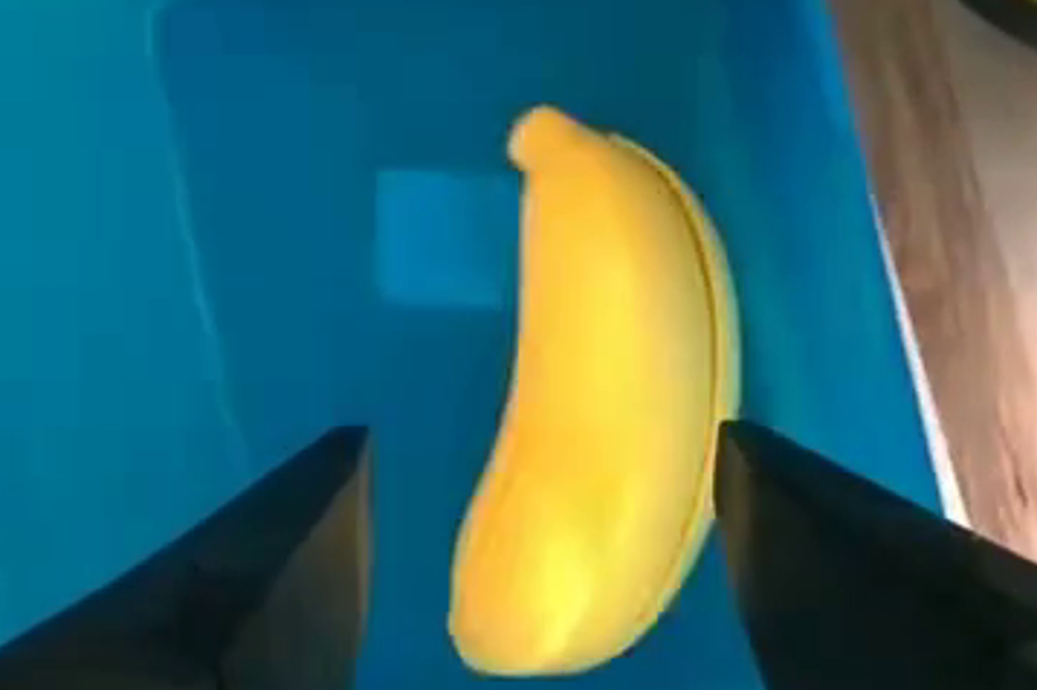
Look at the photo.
If a scanner moves across this frame right to left, which of the blue tupperware or the yellow banana gets scanned earlier?
The yellow banana
If your gaze crosses the photo side to side and lands on the yellow banana later than the blue tupperware, which edge is it heading toward, right or left?
Right
If the image is read out row by row starting from the top, is the blue tupperware reached after the yellow banana?
No
